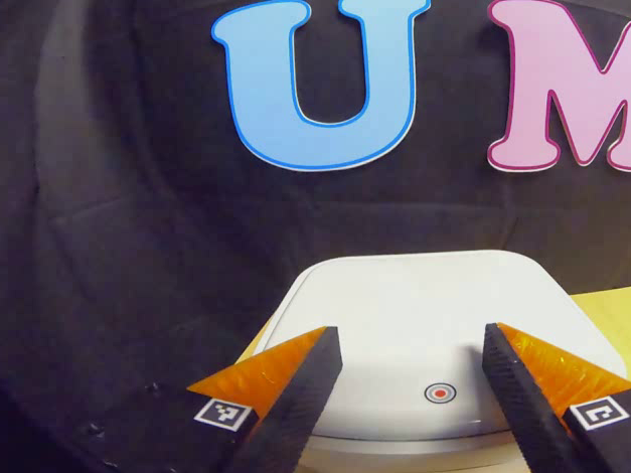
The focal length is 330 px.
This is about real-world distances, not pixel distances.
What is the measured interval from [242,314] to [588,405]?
2.553ft

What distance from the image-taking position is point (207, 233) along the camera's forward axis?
0.651 metres

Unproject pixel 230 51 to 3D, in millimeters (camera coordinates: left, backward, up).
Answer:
(157, -417, 312)

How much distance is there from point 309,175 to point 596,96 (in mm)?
480

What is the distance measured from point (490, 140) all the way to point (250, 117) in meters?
0.372

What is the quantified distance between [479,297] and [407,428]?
12.5 centimetres

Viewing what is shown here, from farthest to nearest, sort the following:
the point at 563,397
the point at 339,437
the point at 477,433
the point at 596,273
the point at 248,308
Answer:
the point at 248,308
the point at 596,273
the point at 339,437
the point at 477,433
the point at 563,397

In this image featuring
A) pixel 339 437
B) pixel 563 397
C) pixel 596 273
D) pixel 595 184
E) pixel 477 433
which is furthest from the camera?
pixel 596 273

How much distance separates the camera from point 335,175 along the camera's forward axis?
0.498 m

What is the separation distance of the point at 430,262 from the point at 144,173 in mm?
596

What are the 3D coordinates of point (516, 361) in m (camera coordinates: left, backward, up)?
(-0.074, -0.101, -0.060)

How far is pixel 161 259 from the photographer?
70.0 cm

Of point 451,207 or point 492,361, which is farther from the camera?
point 451,207

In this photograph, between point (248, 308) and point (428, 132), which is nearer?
point (428, 132)

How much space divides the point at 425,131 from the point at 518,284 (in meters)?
0.306

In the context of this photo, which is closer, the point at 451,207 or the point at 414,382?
the point at 414,382

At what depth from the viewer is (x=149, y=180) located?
0.608m

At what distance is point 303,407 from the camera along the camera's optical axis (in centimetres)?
10.2

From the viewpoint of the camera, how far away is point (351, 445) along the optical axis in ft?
0.398

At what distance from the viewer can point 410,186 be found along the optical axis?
477mm

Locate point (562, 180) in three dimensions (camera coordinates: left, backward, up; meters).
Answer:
(-0.382, -0.389, 0.095)

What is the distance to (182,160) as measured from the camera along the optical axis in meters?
0.564

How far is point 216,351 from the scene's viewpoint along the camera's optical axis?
0.819 m
